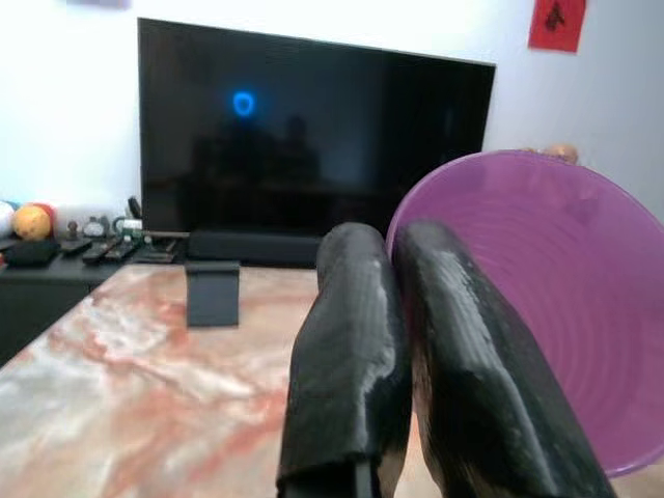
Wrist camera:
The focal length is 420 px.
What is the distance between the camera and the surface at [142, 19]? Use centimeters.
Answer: 98.9 centimeters
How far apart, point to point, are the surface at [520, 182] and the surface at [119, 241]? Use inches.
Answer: 40.9 inches
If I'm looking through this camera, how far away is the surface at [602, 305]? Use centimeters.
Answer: 11.7 centimeters
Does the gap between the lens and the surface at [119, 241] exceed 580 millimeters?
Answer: Yes
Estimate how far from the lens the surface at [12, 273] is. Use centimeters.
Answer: 81.1 centimeters
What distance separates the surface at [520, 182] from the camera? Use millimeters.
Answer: 118 millimeters
